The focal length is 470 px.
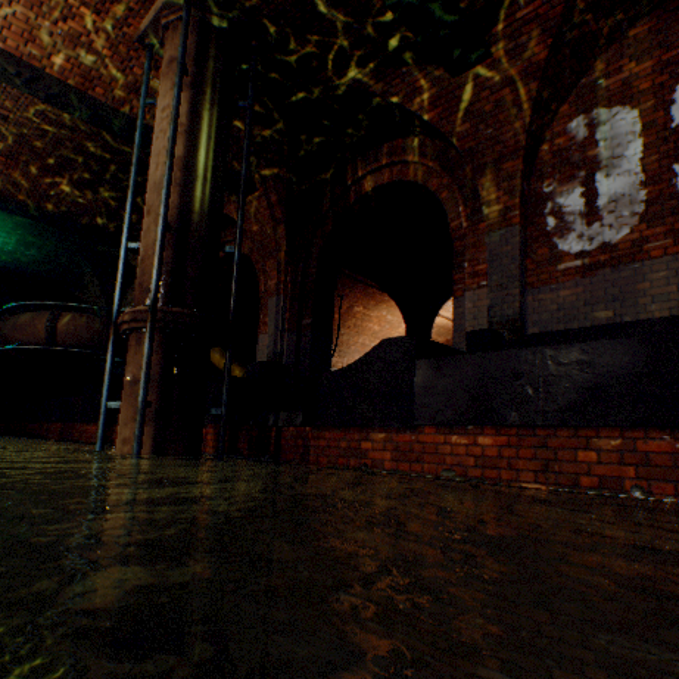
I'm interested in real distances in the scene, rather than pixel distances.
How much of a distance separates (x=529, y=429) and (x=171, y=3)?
679 cm

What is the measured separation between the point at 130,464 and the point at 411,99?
6593 mm

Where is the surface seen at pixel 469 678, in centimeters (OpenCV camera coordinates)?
(113, 299, 408)

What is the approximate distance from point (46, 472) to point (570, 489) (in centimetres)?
1408

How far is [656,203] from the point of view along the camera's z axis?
19.9 ft

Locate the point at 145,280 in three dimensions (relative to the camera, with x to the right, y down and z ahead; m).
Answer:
(-2.40, -0.70, 5.63)

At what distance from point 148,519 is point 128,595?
808 mm

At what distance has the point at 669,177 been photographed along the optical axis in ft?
19.8

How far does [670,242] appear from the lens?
5879mm

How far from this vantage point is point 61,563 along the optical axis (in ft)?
35.8

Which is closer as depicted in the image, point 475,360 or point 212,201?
point 475,360

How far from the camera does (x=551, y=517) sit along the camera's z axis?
395 centimetres

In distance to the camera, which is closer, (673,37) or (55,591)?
(673,37)

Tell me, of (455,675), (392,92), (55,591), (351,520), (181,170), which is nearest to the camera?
(455,675)

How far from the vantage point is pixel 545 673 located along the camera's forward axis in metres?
3.72

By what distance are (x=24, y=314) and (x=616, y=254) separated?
12.0 metres

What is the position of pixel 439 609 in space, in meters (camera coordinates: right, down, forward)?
(0.93, 2.56, 4.38)

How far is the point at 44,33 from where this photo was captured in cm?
661

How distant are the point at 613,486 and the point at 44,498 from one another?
1423cm

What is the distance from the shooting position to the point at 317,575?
5430 mm

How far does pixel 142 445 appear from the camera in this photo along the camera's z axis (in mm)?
4866

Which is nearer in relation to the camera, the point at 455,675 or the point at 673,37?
the point at 455,675

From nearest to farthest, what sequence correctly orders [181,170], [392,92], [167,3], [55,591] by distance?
[181,170]
[167,3]
[392,92]
[55,591]
